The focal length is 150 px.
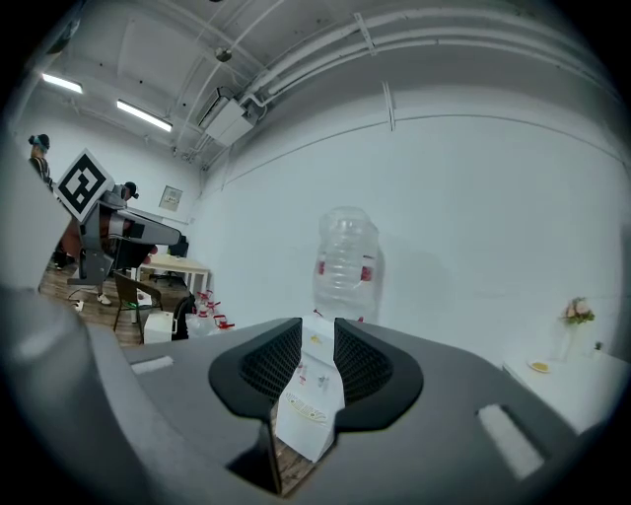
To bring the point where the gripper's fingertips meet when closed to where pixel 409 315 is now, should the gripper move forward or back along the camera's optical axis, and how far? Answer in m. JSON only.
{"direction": "forward", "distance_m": 0.471}

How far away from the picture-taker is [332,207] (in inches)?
36.25

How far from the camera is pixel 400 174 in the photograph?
2.357 ft

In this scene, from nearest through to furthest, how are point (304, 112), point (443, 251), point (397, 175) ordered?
point (443, 251)
point (397, 175)
point (304, 112)

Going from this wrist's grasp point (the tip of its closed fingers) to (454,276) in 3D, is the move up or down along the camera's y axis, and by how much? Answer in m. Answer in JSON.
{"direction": "down", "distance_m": 0.076}

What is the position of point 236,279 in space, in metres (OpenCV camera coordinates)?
(-0.812, 0.329, 1.373)

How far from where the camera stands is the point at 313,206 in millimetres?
1010

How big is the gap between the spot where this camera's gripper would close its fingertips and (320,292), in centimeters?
50.0

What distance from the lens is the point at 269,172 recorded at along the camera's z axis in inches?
56.90

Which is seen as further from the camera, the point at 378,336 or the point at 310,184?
the point at 310,184

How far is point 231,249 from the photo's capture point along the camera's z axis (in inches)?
61.08

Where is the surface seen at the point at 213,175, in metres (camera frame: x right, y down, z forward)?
(-2.451, -1.703, 2.915)

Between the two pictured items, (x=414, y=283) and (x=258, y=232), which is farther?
(x=258, y=232)

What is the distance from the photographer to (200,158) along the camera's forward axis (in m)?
2.85

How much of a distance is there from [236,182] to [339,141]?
162.6 cm

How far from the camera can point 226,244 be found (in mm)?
1652

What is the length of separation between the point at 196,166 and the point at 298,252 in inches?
170.07

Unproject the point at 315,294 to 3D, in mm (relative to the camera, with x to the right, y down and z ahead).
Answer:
(-8, 205, 625)

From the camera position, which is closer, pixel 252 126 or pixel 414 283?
pixel 414 283

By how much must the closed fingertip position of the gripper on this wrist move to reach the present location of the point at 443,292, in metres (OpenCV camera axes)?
(0.556, 0.145, 0.413)

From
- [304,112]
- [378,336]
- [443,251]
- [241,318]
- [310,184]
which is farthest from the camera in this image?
[304,112]

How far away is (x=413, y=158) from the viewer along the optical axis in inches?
27.07

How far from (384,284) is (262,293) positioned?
0.90 m

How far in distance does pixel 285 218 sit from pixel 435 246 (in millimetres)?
990

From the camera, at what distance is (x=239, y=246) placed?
4.797 ft

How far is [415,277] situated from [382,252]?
0.20 meters

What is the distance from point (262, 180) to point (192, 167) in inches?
133.85
